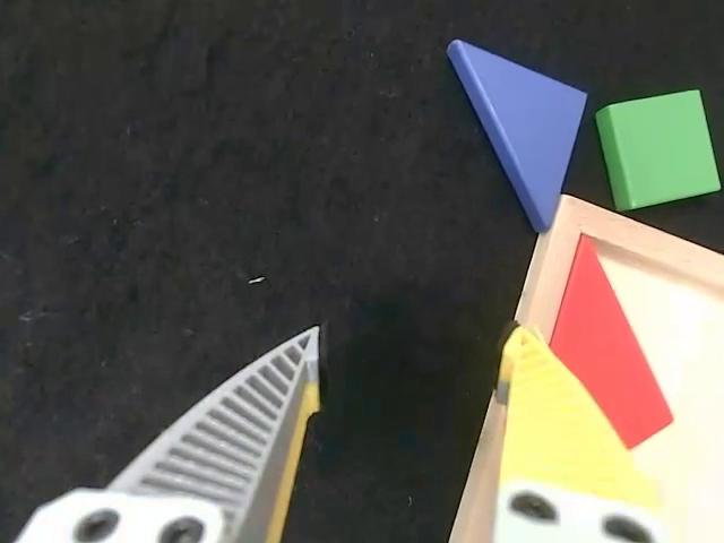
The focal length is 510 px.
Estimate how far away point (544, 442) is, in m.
0.091
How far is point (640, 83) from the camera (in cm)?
17.7
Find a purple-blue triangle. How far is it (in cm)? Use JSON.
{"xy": [520, 119], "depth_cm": 16.4}
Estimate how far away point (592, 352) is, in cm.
16.6
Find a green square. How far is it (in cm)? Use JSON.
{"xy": [656, 147], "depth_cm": 16.8}
